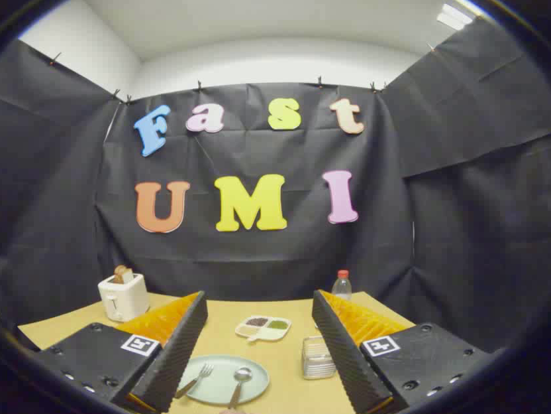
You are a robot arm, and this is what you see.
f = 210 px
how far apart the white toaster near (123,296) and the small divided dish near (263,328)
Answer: Roughly 44.1 cm.
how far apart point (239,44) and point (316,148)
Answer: Roughly 138.5 cm.
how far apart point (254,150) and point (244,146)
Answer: Roughly 6.3 cm.
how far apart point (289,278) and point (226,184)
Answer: Roughly 62.2 cm.
